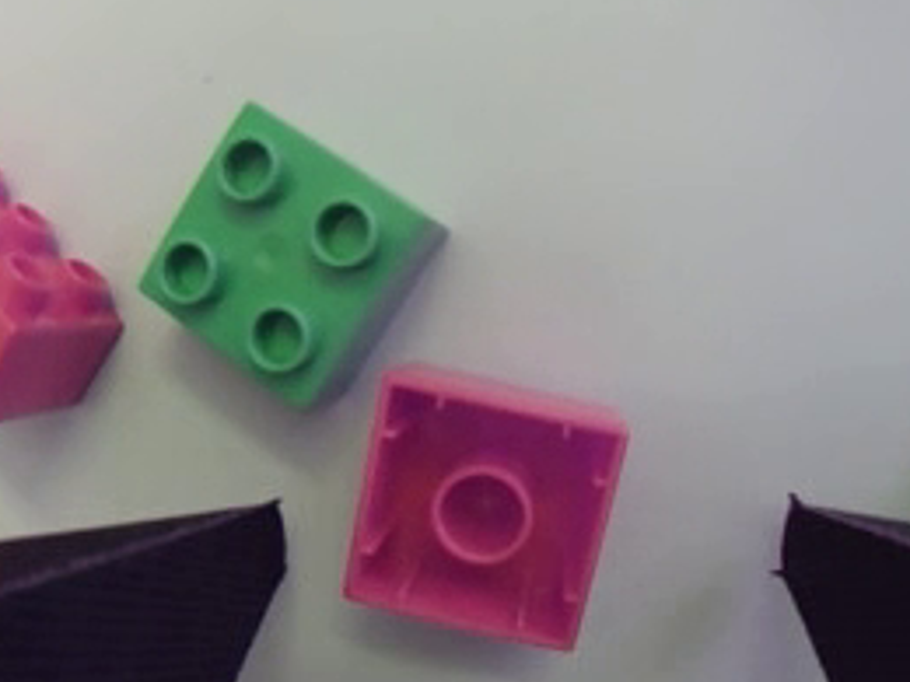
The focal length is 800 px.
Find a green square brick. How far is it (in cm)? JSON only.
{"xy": [295, 250], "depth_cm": 10.2}
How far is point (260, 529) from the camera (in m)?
0.107
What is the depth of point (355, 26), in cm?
11.9
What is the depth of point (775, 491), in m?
0.119
